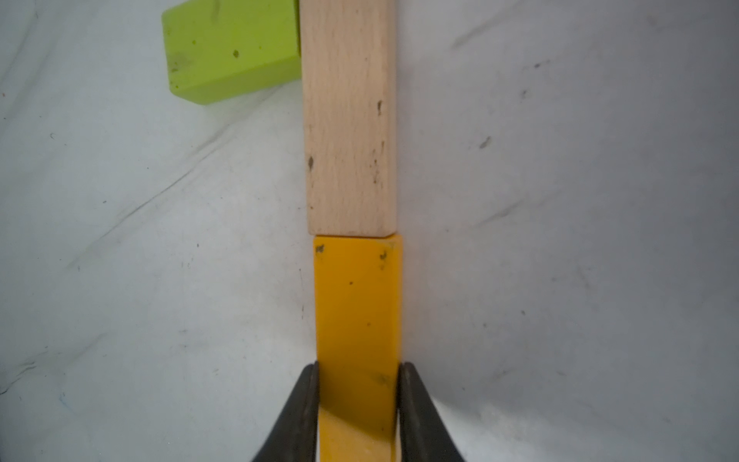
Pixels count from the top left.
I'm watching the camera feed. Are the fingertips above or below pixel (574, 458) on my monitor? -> Above
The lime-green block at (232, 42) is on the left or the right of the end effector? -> Left
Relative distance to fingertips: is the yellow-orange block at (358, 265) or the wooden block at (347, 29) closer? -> The yellow-orange block
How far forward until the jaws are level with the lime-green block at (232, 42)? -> 1.8 in
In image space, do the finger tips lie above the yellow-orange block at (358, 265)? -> No
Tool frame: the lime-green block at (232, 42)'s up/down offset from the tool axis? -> 4.0 in up
